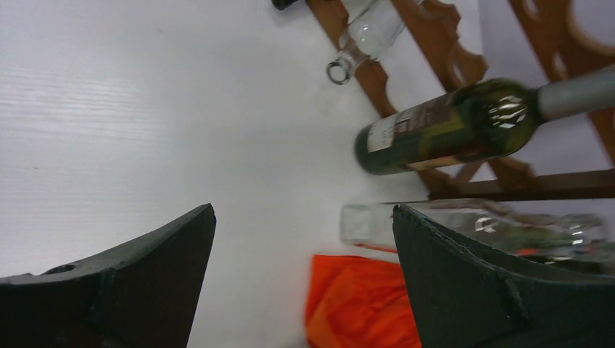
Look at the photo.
- I'm aiming for the wine rack at [571, 54]: left or right from here?
= right
- How far laterally do the gripper fingers have to travel to be aligned with the bottle at [475, 125] in cm? Digits only. Count right as positive.
= +15.1
- How far does the hand need to go straight ahead to be even with the bottle at [475, 125] in cm? Digits only.
= 12.7
- In the direction the gripper is pointing, how far off is the wine rack at [571, 54] in cm? Digits only.
= 15.6
